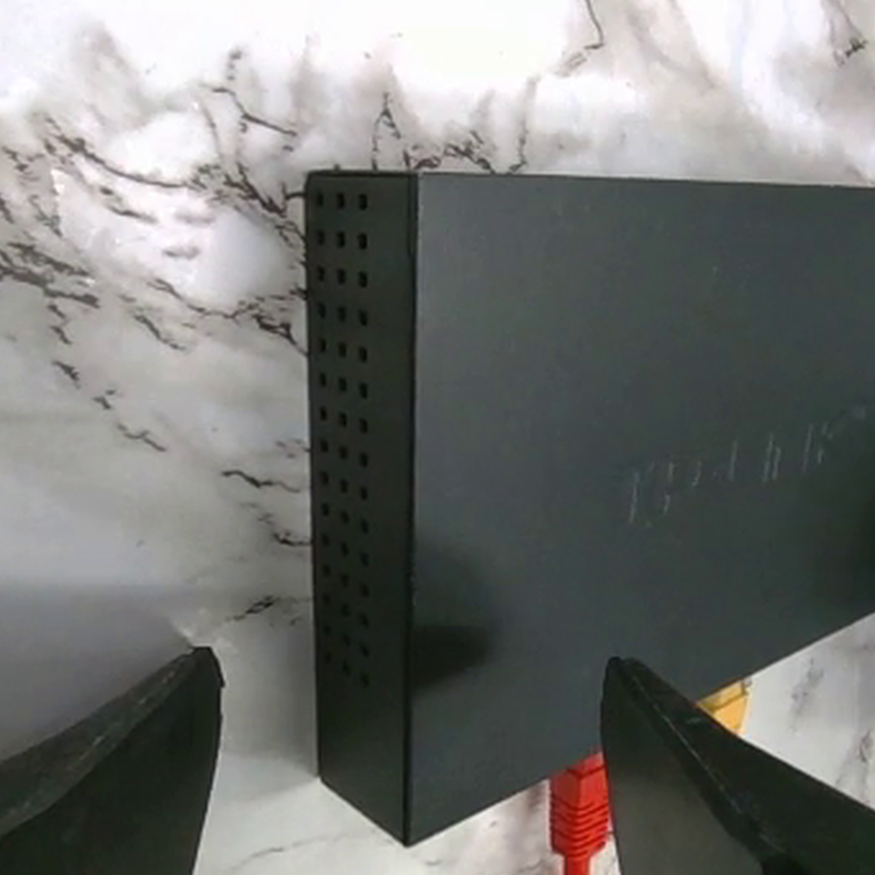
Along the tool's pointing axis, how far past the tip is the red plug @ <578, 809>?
about 9mm
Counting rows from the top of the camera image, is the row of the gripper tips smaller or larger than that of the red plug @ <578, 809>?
smaller
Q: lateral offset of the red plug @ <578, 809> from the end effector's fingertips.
32mm to the right
